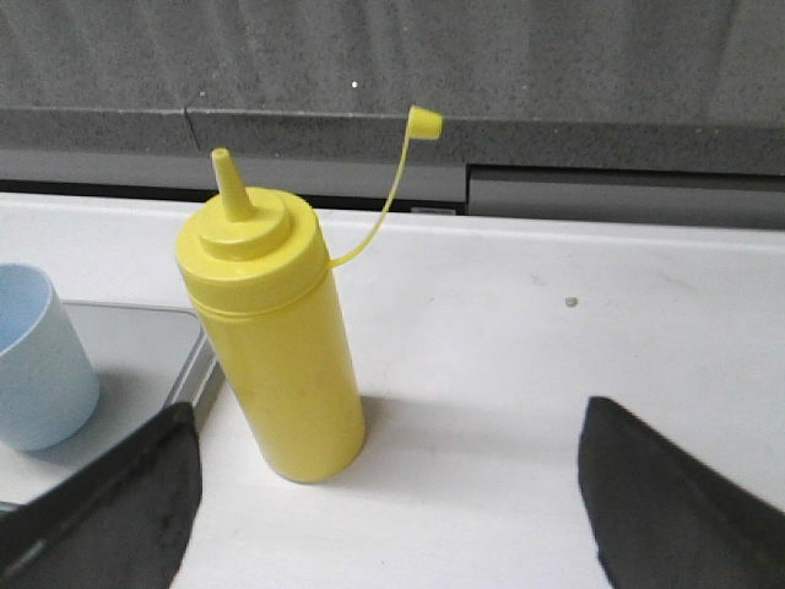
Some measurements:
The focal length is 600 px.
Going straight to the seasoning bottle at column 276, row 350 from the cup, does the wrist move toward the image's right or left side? Right
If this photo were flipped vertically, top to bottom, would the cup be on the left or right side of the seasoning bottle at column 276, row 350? Left
